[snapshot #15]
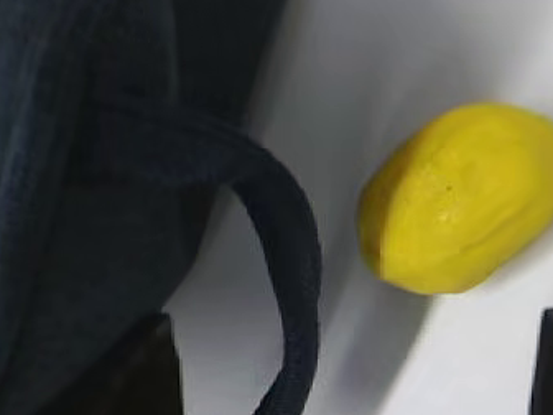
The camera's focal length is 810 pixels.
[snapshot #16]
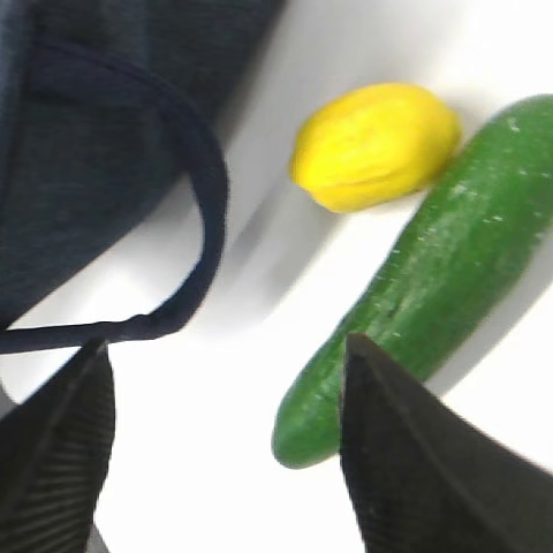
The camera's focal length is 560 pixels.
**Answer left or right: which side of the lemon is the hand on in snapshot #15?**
left

